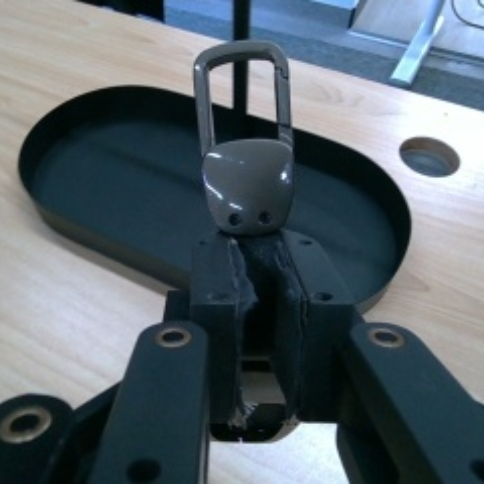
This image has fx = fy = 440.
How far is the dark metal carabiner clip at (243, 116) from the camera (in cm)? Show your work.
True span ≈ 4.8 cm
Edges: (239, 41), (250, 234)
Span in the image = √((250 - 239)² + (234 - 41)²) = 193 px
Distance = focal length · true span / span in the image = 440 · 4.8 / 193 = 10.9 cm
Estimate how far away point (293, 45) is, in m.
1.678
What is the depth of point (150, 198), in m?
0.342
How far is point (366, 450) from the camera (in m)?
0.069
